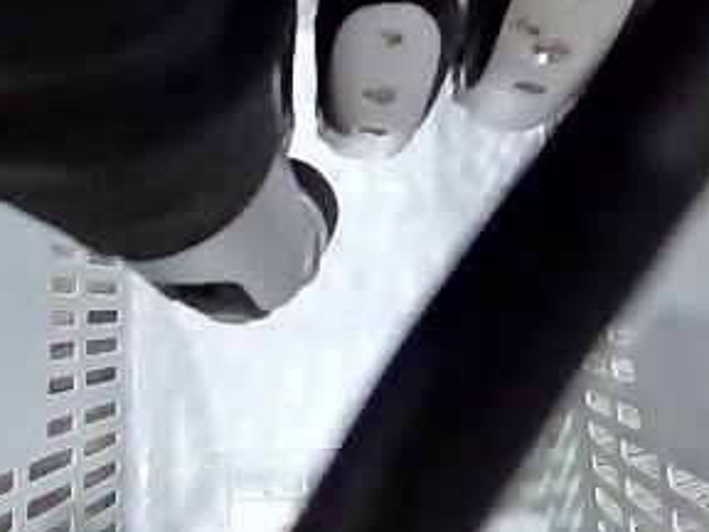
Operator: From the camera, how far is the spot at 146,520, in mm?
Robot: 370
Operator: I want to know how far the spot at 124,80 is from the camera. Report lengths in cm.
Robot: 6.1
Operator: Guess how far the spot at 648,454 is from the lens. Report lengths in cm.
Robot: 29.6
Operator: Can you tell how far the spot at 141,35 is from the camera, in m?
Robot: 0.058
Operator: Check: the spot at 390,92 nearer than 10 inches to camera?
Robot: Yep
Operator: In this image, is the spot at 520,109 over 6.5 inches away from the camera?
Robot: Nope
